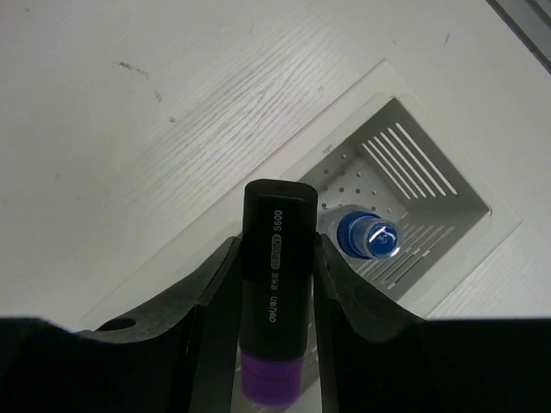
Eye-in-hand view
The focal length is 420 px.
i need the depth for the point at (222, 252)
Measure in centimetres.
~12.6 centimetres
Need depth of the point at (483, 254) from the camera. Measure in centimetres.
~19.7 centimetres
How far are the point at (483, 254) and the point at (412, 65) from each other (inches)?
~7.7 inches
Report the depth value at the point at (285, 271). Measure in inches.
~5.6 inches
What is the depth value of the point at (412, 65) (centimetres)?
~33.2 centimetres
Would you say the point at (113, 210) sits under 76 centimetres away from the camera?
Yes
